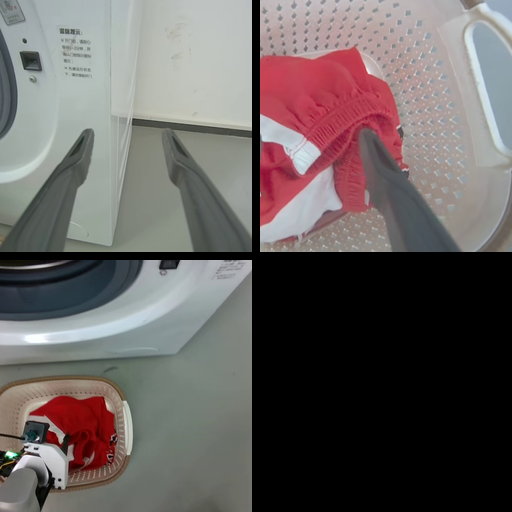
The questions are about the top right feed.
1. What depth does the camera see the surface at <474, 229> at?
Roughly 21.6 centimetres.
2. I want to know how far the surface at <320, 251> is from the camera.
22.2 centimetres from the camera.
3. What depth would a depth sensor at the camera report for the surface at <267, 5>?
The surface at <267, 5> sits about 19.1 centimetres away.
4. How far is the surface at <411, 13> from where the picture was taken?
It's 24.4 centimetres away.
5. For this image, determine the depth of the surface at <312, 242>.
Maybe 23.6 centimetres.
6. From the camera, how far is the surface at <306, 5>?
The surface at <306, 5> sits about 20.9 centimetres away.
